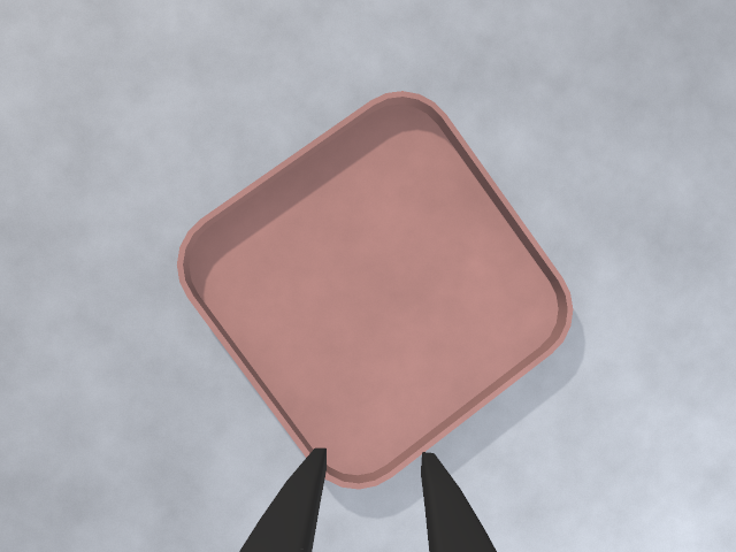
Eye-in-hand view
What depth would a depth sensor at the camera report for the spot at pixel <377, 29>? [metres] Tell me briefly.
Roughly 0.364 m from the viewpoint.
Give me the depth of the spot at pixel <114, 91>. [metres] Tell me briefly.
0.348 m.
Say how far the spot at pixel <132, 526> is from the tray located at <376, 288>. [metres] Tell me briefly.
0.241 m
